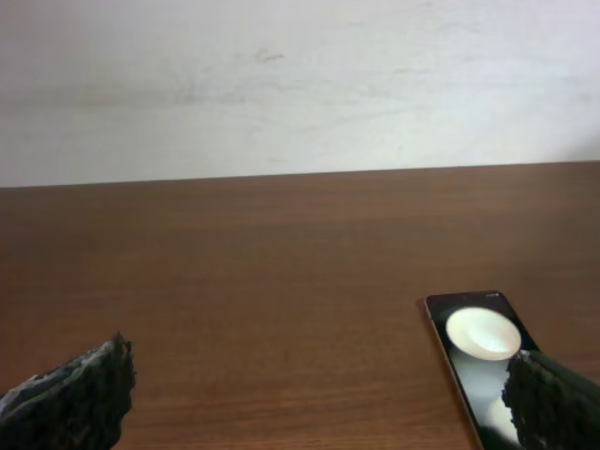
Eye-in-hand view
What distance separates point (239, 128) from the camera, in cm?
approximately 59.8 cm
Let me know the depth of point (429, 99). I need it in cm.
approximately 56.8 cm
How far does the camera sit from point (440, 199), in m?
approximately 0.529 m
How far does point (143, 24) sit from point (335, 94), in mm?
approximately 265 mm
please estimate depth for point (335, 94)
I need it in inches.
approximately 22.4 in
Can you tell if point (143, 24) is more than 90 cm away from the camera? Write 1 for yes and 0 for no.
0
